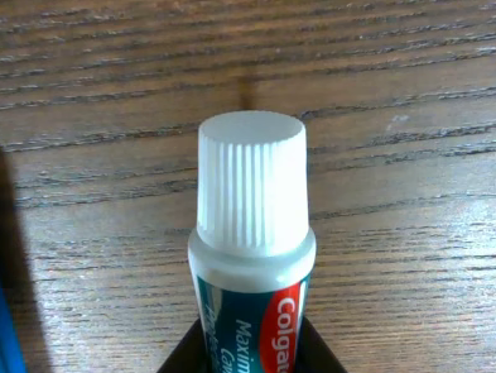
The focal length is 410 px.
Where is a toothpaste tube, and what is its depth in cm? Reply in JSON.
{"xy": [253, 242], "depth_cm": 6.0}
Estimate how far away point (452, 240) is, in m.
0.09
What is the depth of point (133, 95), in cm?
7.2
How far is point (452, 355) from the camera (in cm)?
10.0
